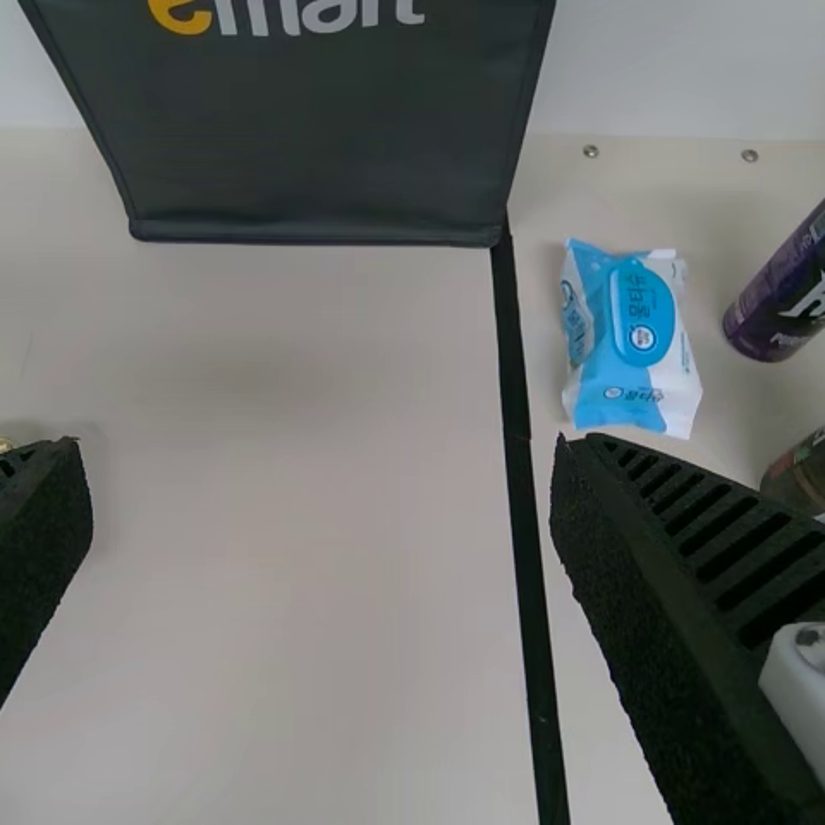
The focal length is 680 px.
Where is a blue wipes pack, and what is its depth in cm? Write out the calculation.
Pixel: (633, 368)
Edges: (630, 254), (632, 424)
Apparent size = √((632 − 630)² + (424 − 254)²) = 170 px
Real size ≈ 11.9 cm
Depth = focal length × real size / apparent size = 680 × 11.9 / 170 = 47.6 cm
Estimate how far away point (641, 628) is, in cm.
8.1
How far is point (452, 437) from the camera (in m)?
0.473
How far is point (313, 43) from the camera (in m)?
0.389
